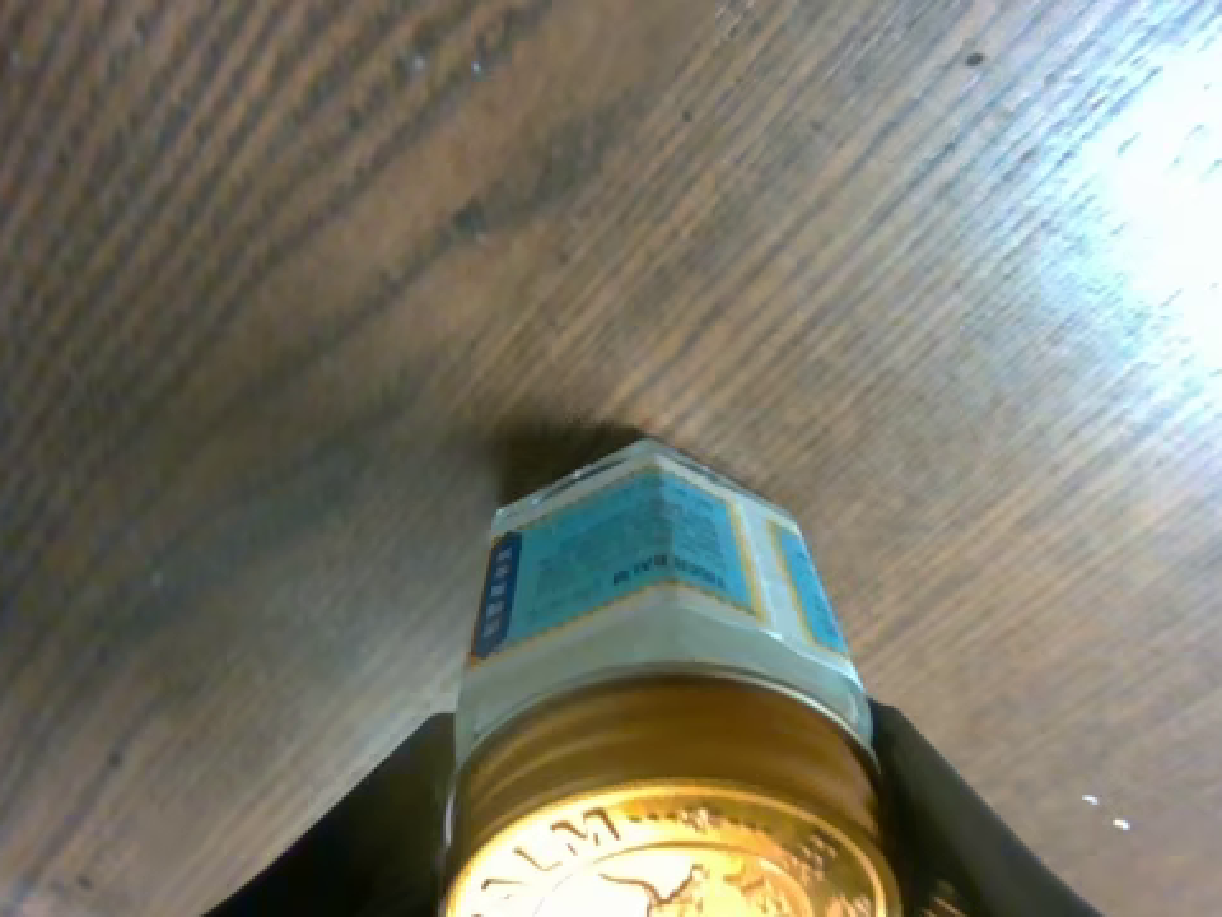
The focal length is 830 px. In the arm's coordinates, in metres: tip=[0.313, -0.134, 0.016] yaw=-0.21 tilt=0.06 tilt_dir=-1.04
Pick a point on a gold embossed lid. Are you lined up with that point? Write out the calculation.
Gold embossed lid: at (670, 801)
Where the gripper would land: (618, 618)
Gap right in the picture ~ 0.002 m
Gap up in the picture ~ 0.020 m, after correcting for the viewing angle (in raw pixels, the point is below the landing spot)
Picture right, in the arm's axes = (cos(yaw), sin(yaw)) = (cos(-0.21), sin(-0.21)) = (0.978, -0.208)
Picture up, in the arm's axes = (-sin(yaw), cos(yaw)) = (0.208, 0.978)
Move = gap right * picture right + gap up * picture up = 0.002 * (0.978, -0.208) + 0.020 * (0.208, 0.978) = (0.006, 0.019) m
New position = tip + move = (0.313, -0.134) + (0.006, 0.019) = (0.319, -0.115) m
Distance to move = sqrt(0.006**2 + 0.019**2) = 0.01992 m
Lined up (within 0.02 m)? 0.01992 < 0.02, so yes
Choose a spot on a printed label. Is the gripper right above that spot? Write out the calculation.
Printed label: at (642, 536)
Where the gripper would land: (618, 618)
Gap right in the picture ~ 0.002 m
Gap up in the picture ~ 0.026 m
Picture right, in the arm's axes = (cos(yaw), sin(yaw)) = (cos(-0.21), sin(-0.21)) = (0.978, -0.208)
Picture up, in the arm's axes = (-sin(yaw), cos(yaw)) = (0.208, 0.978)
Move = gap right * picture right + gap up * picture up = 0.002 * (0.978, -0.208) + 0.026 * (0.208, 0.978) = (0.007, 0.025) m
New position = tip + move = (0.313, -0.134) + (0.007, 0.025) = (0.320, -0.109) m
Distance to move = sqrt(0.007**2 + 0.025**2) = 0.026 m
Lined up (within 0.02 m)? 0.026 >= 0.02, so no
